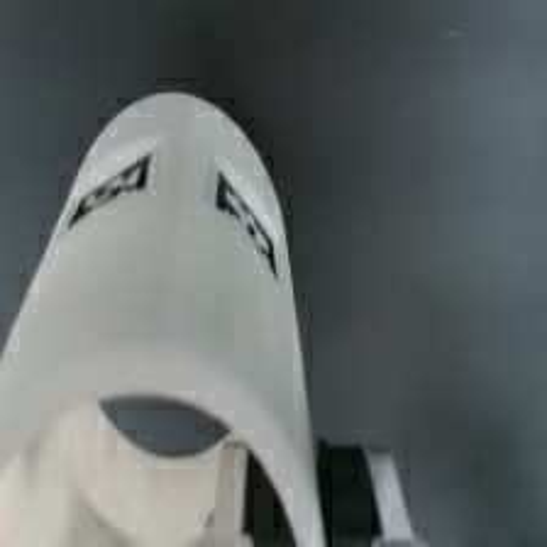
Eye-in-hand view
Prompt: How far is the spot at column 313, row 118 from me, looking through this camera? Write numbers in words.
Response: Seventeen centimetres.

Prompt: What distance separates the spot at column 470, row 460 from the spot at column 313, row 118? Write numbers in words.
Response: Twelve centimetres.

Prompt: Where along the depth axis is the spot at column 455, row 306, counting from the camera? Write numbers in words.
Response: Eighteen centimetres.

